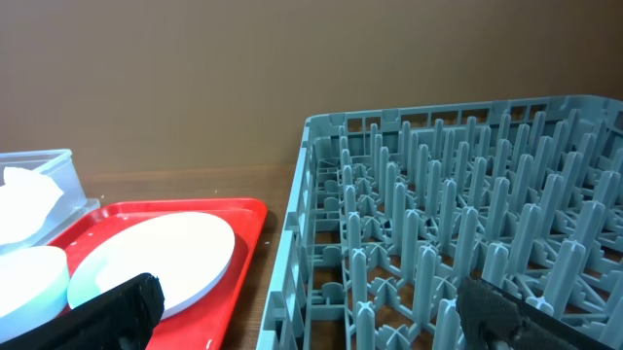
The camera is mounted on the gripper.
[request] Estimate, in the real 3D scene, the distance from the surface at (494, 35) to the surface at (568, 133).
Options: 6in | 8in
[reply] 8in
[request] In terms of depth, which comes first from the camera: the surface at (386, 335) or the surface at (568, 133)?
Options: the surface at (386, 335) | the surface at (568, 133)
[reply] the surface at (386, 335)
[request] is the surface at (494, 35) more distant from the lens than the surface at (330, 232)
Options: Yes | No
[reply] Yes
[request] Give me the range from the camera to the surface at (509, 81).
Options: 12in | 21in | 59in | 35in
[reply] 21in
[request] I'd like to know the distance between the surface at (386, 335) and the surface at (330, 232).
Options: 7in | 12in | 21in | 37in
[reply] 7in
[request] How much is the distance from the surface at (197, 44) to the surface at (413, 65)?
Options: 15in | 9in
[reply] 15in
